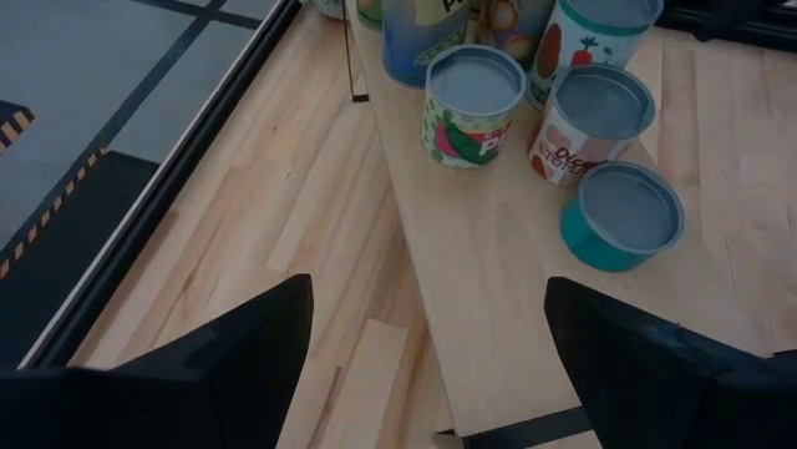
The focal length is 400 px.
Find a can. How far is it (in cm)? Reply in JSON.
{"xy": [475, 75], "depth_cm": 27.0}
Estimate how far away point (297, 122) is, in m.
0.509
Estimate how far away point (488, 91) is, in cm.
26.3
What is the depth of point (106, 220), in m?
1.424
